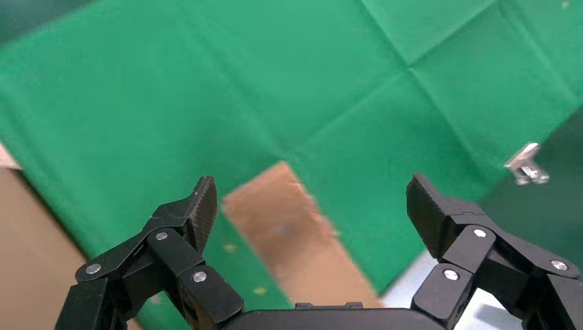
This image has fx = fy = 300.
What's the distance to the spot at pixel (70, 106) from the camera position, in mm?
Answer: 357 millimeters
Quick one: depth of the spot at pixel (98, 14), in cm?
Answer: 36.2 centimeters
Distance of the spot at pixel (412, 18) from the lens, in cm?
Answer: 48.8 centimeters
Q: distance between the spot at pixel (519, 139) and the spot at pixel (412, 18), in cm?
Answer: 29.9 centimeters
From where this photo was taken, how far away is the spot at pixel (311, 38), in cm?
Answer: 44.4 centimeters
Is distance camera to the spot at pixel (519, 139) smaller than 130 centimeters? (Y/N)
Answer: Y
